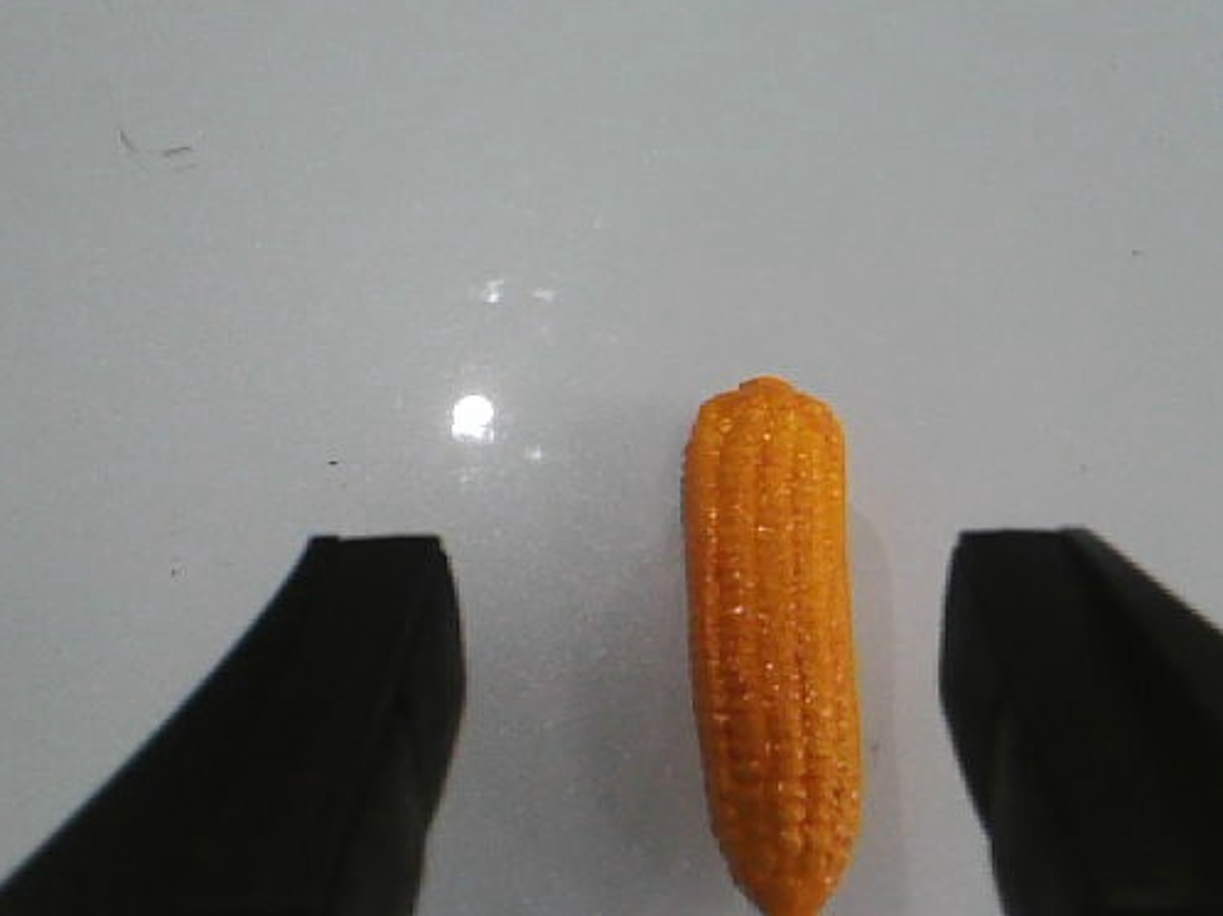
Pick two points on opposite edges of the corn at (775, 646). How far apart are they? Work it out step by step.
True span: about 4.1 cm
Endpoints: (691, 651), (855, 642)
Span in the image = sqrt((855 - 691)^2 + (651 - 642)^2) = 164 px
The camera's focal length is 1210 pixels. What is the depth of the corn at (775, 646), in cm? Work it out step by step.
Depth = focal length * true span / span in the image = 1210 * 4.1 / 164 = 30.2 cm
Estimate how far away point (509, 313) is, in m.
0.41
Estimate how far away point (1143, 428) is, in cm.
37.1
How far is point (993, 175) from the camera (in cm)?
43.3
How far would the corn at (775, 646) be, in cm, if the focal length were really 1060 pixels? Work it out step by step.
Depth = focal length * true span / span in the image = 1060 * 4.1 / 164 = 26.5 cm
